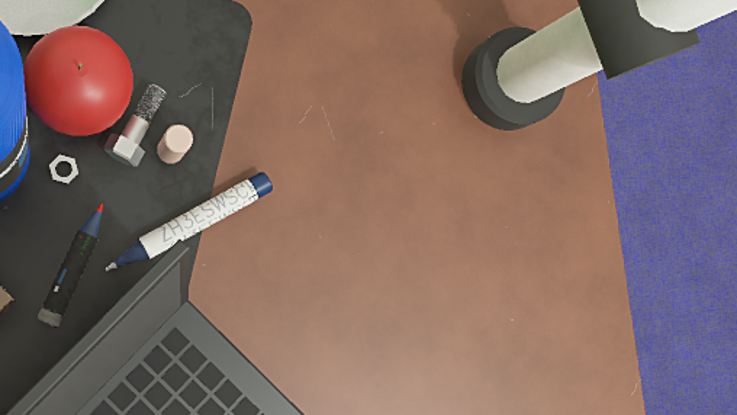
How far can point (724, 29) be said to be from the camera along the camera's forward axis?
204.6 cm

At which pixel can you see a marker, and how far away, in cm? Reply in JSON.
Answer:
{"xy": [71, 272], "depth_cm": 72.1}

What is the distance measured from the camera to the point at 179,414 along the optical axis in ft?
2.42

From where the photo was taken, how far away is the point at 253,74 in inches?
31.58

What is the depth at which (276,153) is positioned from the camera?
0.80 m

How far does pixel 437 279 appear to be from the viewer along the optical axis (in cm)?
83.1

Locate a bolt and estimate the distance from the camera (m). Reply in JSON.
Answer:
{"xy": [135, 128], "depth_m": 0.746}

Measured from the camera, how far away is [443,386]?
82.2cm

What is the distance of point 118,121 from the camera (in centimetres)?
76.2
